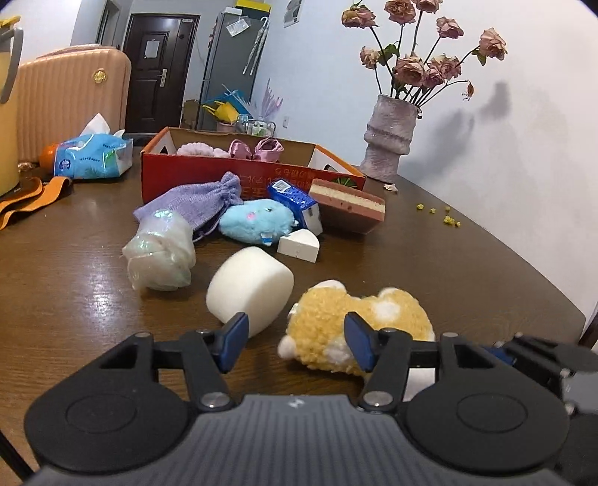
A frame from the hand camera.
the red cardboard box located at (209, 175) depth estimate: 34 cm
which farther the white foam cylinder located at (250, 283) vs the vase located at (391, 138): the vase
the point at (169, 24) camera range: 293 cm
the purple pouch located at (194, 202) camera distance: 28 cm
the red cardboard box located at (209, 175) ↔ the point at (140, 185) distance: 14 cm
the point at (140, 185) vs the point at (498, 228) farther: the point at (498, 228)
